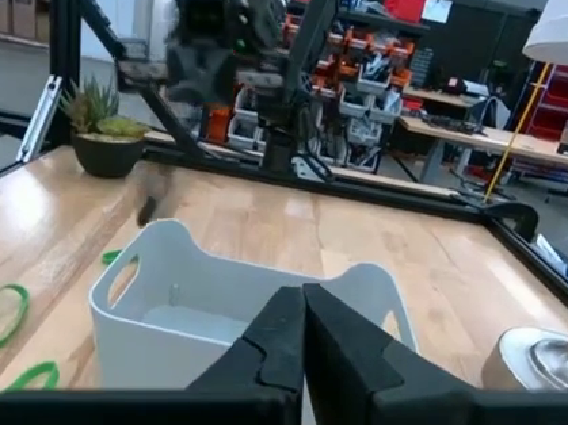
Q: Find the distance between the point at (374, 56) and the camera. (in millimeters)
A: 2098 mm
Q: Answer this for the image: the point at (176, 253) closer to the camera than the point at (564, 91)?
A: yes
Q: Distance of the point at (63, 34) from camera < 1000 mm?
A: yes
Q: How far are the point at (492, 278) and the point at (95, 95) from each other? (in millimeters)
A: 584 mm
Q: Distance of the point at (138, 257) from the lens? (in millimeters)
A: 319 mm
